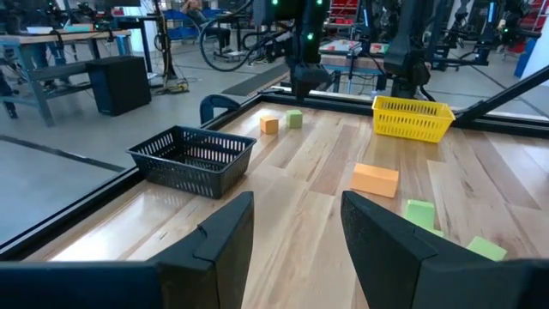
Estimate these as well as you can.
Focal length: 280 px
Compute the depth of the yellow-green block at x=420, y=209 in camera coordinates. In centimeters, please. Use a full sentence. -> The yellow-green block at x=420, y=209 sits 32.4 cm from the camera.
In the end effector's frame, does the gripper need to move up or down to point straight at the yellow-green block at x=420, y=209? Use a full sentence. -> To aim directly at the yellow-green block at x=420, y=209, the end effector must shift, in its own frame, down.
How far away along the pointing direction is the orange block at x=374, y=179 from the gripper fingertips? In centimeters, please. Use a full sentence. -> Measured along the approach axis, the fingertips are short of the orange block at x=374, y=179 by 25.8 cm.
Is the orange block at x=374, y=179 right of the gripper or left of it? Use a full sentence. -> To grasp the orange block at x=374, y=179, the jaws have to slide right.
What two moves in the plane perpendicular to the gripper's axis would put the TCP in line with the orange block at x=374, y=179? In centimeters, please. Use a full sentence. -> The in-plane displacement from the gripper axis to the orange block at x=374, y=179 amounts to 12.6 cm to the right and 10.7 cm down.
